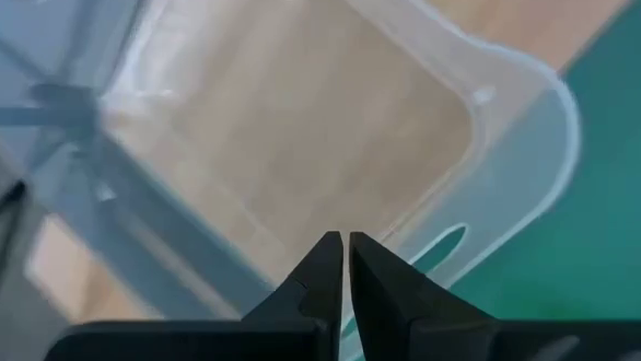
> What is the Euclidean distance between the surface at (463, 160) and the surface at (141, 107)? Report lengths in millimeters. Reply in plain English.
In the real scene, the surface at (463, 160) and the surface at (141, 107) are separated by 200 mm, point to point.
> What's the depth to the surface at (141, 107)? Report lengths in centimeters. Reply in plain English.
The z-distance from the camera to the surface at (141, 107) is 23.2 cm.
